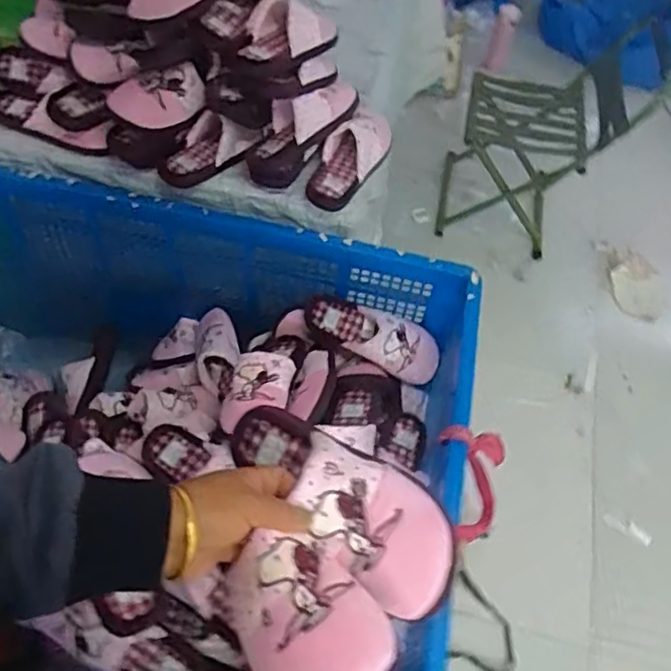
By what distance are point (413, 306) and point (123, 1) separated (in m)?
0.640

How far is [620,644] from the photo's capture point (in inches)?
47.72

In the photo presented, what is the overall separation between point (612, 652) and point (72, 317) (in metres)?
1.262

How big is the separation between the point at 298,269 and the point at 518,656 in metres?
0.834

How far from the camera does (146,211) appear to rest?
1.021m

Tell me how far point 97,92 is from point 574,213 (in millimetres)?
1306

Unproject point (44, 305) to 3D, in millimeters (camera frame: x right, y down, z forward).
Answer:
(-593, -62, 1284)

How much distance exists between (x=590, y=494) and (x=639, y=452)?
0.533 ft

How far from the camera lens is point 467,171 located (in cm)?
182.1

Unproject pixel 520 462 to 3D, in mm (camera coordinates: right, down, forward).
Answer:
(392, 269, 1336)

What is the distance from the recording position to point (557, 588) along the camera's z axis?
1.262 meters

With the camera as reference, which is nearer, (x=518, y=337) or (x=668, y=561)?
(x=668, y=561)

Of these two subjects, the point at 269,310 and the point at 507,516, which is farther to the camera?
the point at 507,516

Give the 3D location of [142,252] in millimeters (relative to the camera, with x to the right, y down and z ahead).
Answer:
(-339, -146, 1108)

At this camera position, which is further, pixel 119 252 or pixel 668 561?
pixel 668 561

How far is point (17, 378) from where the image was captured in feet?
4.095

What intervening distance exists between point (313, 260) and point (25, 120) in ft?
1.709

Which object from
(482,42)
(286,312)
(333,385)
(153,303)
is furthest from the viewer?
(482,42)

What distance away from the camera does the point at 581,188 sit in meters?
1.818

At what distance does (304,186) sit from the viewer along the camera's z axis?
1047 mm

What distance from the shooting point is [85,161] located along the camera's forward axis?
3.329 ft

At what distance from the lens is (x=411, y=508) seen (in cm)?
50.4

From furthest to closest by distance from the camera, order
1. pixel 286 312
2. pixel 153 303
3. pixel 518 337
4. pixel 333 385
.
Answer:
pixel 518 337 > pixel 153 303 > pixel 286 312 > pixel 333 385
